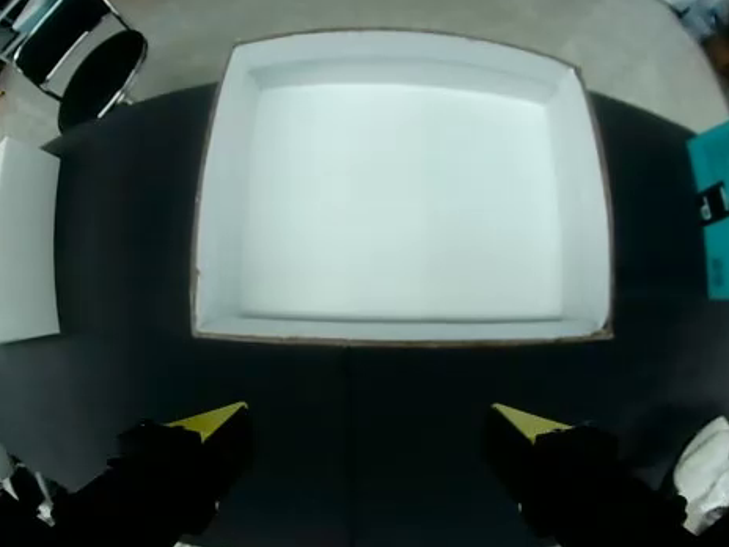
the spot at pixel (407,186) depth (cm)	35.0
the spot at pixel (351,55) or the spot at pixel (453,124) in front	spot at pixel (351,55)
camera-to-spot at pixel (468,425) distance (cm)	33.9
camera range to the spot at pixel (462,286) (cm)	34.4
